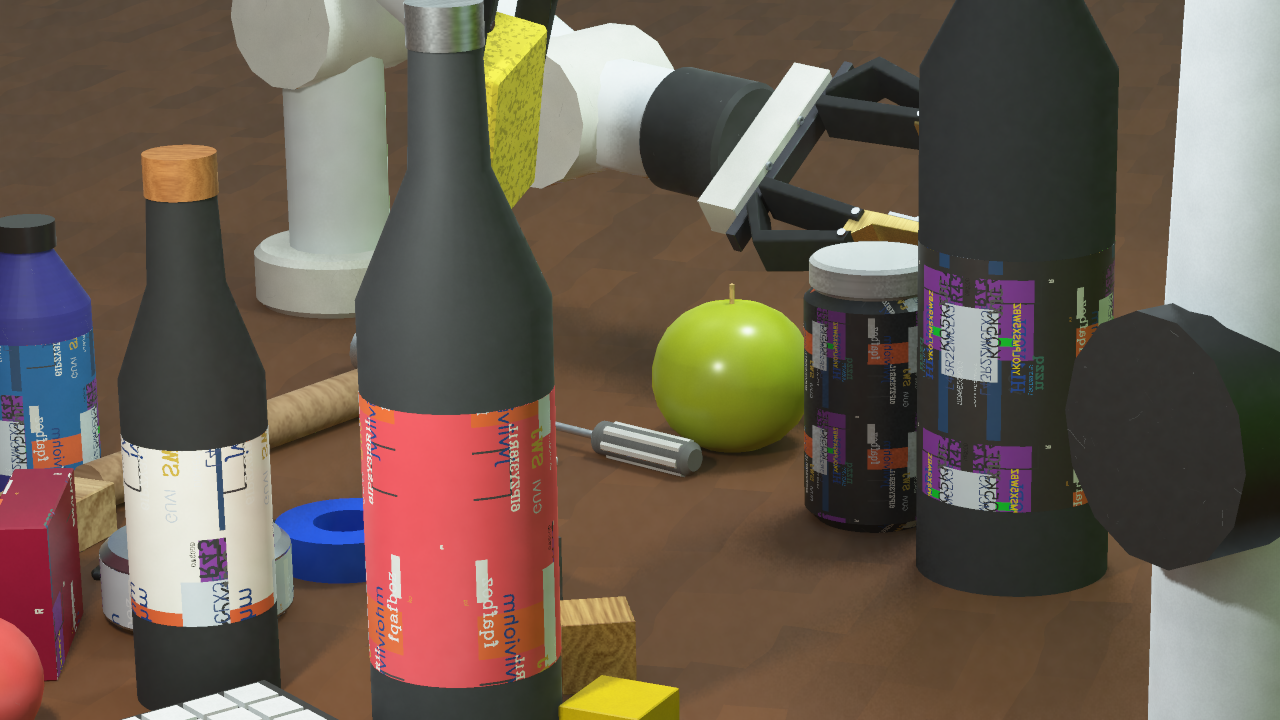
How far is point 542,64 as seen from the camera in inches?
60.56

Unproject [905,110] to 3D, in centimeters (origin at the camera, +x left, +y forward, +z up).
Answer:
(-14.1, 172.5, 13.3)

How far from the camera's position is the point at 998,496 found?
1446 mm

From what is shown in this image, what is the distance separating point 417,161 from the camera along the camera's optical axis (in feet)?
4.019

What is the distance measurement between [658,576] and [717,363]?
0.173 m

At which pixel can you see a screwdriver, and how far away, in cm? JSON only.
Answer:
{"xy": [641, 447], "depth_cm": 164.2}

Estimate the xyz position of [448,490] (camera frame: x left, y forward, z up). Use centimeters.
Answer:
(7.3, 123.2, -5.0)

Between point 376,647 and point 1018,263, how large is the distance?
0.342 m

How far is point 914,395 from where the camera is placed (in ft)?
5.009

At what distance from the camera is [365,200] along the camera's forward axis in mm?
1950

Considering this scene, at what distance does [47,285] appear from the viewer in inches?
62.62

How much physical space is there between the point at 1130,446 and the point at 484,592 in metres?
0.268

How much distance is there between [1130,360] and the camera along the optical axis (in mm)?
1109

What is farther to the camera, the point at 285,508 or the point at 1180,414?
the point at 285,508

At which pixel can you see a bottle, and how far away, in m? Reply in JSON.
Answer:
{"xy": [43, 354], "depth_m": 1.589}

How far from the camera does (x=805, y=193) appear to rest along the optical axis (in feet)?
5.613

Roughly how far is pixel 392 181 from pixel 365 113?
14.49 inches
